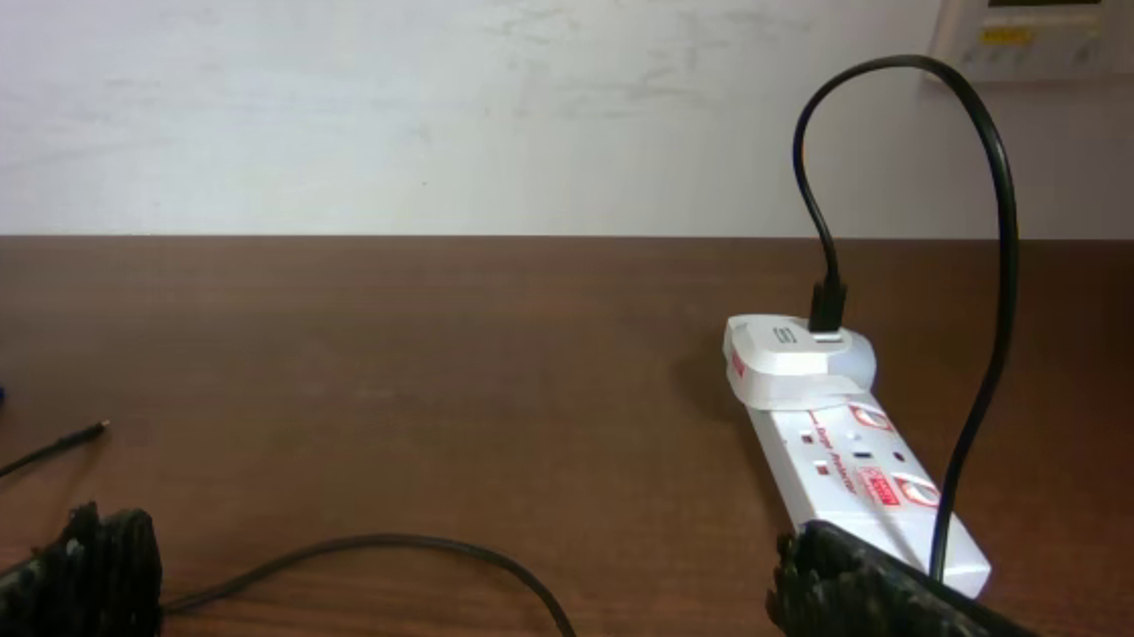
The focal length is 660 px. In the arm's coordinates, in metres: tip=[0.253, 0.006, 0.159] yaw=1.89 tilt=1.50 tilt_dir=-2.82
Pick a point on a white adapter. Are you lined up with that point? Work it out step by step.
White adapter: pixel (853, 479)
Spot straight below the gripper: below the image
Error right in the image ≈ 0.168 m
Error up in the image ≈ 0.164 m
Image right, in the arm's axes = (cos(yaw), sin(yaw)) = (cos(1.89), sin(1.89)) = (-0.314, 0.949)
Image up, in the arm's axes = (-sin(yaw), cos(yaw)) = (-0.949, -0.314)
Move = error right × image right + error up × image up = 0.168 × (-0.314, 0.949) + 0.164 × (-0.949, -0.314) = (-0.208, 0.108) m
Goal = tip + move = (0.253, 0.006) + (-0.208, 0.108) = (0.045, 0.114) m
Length of the move = √((-0.208)² + 0.108²) = 0.234 m
Lined up (within 0.02 m)? 0.234 ≥ 0.02, so no
